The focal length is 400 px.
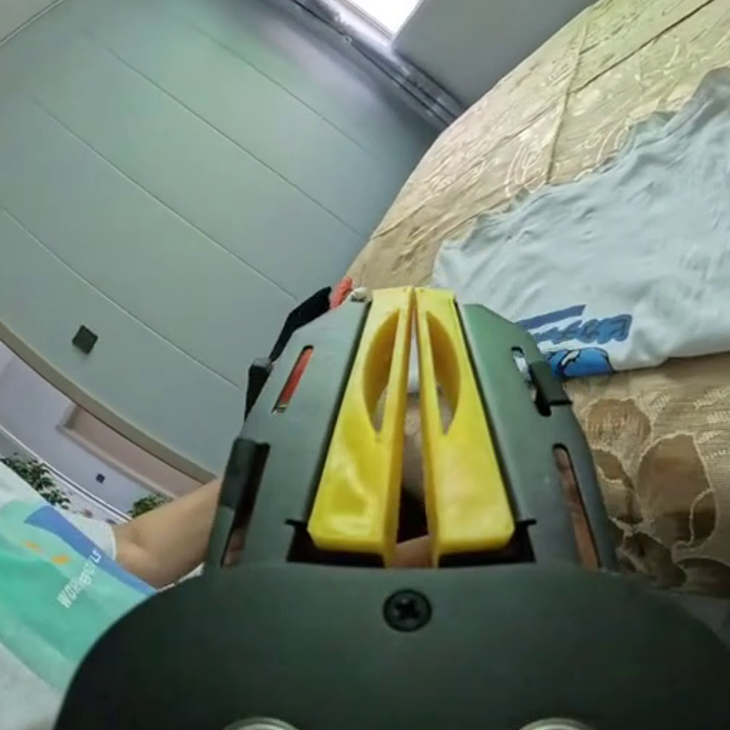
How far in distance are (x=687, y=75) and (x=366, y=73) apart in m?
3.451

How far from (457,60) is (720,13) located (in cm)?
285.1

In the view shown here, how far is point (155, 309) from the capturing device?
241.9 cm

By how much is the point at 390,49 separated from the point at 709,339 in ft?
12.527

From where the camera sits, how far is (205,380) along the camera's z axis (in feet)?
8.285

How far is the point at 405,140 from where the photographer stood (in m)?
3.251

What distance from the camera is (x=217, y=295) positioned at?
2.587 m

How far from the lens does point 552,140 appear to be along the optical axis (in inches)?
34.31

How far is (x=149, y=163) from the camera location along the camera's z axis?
2.406 metres

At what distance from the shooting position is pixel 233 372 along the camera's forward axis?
8.531 ft

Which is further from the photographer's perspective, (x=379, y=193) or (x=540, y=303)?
(x=379, y=193)

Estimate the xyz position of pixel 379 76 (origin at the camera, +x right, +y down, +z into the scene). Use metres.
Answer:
(0.060, -2.614, 3.061)

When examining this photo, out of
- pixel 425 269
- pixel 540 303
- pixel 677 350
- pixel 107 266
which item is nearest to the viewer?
pixel 677 350

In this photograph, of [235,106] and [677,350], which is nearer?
[677,350]

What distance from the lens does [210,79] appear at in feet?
8.421

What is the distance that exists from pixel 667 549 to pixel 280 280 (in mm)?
2738

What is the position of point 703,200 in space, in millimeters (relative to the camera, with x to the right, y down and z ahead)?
(430, -200, 363)

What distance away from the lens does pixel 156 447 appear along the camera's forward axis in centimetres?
236.2

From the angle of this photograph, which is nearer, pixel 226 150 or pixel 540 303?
pixel 540 303

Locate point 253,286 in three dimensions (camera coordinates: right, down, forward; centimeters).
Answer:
(-77.7, -52.5, 268.6)

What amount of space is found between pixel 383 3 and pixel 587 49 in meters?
2.688

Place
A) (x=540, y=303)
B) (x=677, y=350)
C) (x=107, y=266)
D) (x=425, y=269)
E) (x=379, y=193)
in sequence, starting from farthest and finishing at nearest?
(x=379, y=193) > (x=107, y=266) > (x=425, y=269) > (x=540, y=303) > (x=677, y=350)

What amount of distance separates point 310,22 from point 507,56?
1.829 m
